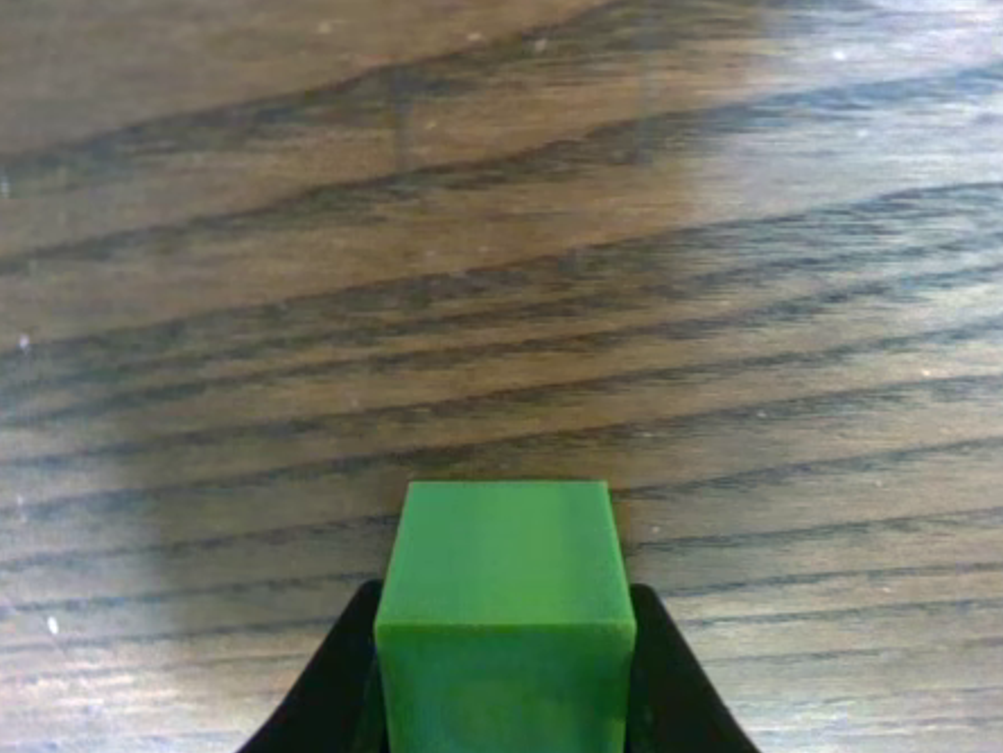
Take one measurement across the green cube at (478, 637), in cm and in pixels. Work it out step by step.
Physical size ≈ 2.5 cm
Endpoints: (378, 637), (633, 637)
Apparent size = 633 − 378 = 255 px
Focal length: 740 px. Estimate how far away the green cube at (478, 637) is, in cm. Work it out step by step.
Distance from the camera = focal length × physical size ÷ apparent size = 740 × 2.5 ÷ 255 = 7.3 cm
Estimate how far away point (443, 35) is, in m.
0.074
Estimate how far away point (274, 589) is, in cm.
10.4
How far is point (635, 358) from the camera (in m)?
0.089
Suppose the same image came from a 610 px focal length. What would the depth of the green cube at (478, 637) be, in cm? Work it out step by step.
Distance from the camera = focal length × physical size ÷ apparent size = 610 × 2.5 ÷ 255 = 6.0 cm
